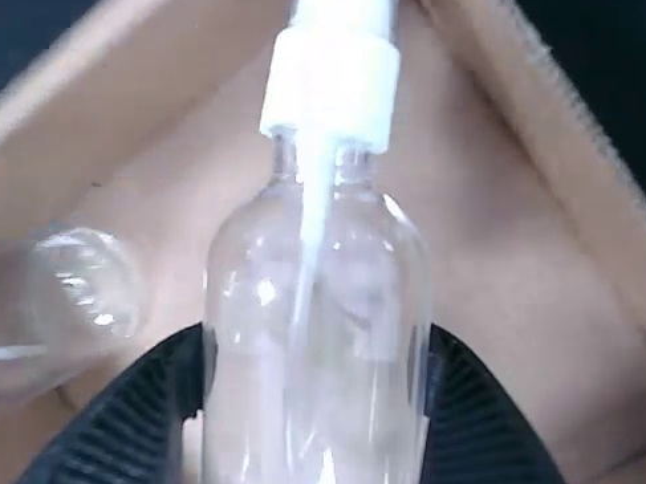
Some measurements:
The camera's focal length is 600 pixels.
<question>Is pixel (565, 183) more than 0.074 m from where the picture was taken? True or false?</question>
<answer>true</answer>
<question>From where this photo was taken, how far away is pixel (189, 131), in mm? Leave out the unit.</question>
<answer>166</answer>
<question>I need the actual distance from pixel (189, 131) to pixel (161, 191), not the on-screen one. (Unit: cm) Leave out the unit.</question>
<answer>2.0</answer>
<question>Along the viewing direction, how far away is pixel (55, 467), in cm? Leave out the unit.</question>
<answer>8.6</answer>
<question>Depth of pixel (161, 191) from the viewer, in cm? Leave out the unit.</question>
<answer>17.3</answer>
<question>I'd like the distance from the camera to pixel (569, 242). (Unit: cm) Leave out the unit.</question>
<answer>15.3</answer>
